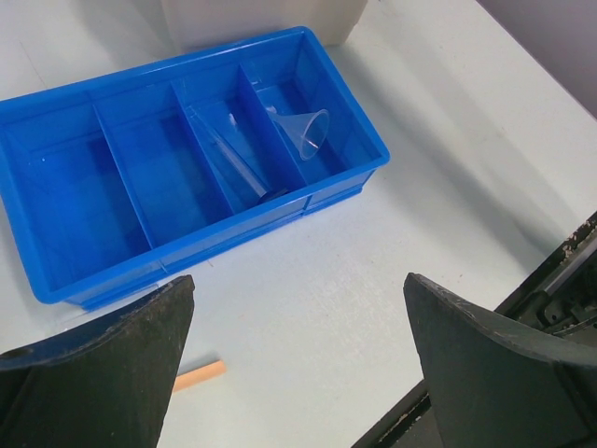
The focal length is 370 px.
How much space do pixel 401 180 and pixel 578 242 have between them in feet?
0.876

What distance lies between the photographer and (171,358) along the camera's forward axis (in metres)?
0.122

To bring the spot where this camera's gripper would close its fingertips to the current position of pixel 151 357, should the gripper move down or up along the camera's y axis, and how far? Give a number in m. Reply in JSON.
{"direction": "down", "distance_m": 0.021}

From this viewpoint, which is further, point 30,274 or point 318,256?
point 318,256

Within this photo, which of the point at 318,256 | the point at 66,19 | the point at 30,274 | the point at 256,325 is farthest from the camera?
the point at 66,19

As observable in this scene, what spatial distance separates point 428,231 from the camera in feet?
1.511

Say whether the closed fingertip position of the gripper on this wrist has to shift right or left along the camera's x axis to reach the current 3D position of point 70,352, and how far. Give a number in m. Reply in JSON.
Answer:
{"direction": "left", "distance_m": 0.044}

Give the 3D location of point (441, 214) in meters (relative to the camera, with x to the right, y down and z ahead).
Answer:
(0.182, -0.017, 0.472)

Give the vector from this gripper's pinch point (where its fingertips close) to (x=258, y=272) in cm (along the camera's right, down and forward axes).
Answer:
(-4.6, 3.2, 25.6)

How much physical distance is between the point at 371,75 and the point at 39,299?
1.590 ft

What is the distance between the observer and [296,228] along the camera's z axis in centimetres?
43.1

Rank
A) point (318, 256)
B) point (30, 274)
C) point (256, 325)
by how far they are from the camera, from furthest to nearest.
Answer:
point (318, 256) → point (256, 325) → point (30, 274)

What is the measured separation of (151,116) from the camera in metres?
0.429

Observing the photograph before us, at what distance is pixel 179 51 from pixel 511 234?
0.491 m

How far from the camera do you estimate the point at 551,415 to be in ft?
0.203

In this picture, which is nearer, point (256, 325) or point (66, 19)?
point (256, 325)

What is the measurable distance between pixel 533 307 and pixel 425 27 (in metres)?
0.454

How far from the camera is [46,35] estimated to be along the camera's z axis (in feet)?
1.515

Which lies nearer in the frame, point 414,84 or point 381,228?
point 381,228

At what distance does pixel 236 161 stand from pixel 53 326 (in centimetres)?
25.6

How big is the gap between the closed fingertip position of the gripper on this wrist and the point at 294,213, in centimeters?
25.6

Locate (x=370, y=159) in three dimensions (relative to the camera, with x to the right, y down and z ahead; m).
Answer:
(0.077, -0.075, 0.405)

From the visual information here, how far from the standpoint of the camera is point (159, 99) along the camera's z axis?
1.346 feet

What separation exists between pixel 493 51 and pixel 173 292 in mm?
669

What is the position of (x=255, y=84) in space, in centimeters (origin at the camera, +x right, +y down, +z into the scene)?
(-6.0, -18.3, 46.6)

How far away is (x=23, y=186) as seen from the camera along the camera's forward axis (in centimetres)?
33.3

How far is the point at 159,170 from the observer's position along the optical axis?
423 millimetres
